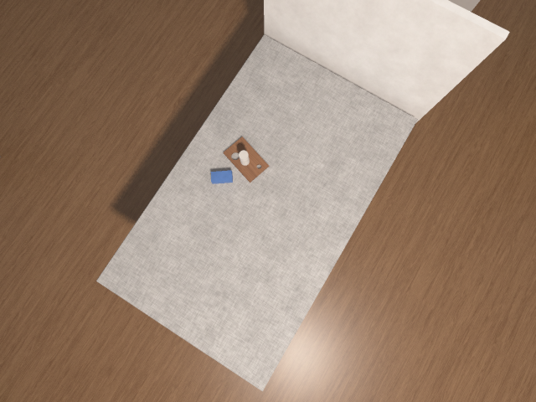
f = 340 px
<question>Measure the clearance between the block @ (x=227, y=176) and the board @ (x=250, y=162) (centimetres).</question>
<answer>1.9</answer>
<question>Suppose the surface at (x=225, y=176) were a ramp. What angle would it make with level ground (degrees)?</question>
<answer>2</answer>
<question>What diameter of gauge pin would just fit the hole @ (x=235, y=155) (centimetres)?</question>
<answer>2.7</answer>
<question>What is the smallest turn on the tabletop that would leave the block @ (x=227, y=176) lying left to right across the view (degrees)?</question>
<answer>4</answer>
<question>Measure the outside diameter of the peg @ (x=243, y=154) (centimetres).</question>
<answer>2.8</answer>
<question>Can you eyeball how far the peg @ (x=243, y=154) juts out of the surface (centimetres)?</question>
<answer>6.6</answer>
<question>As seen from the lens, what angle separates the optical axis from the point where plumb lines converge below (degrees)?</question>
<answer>10</answer>
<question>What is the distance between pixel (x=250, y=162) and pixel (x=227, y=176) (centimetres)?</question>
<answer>8.6</answer>
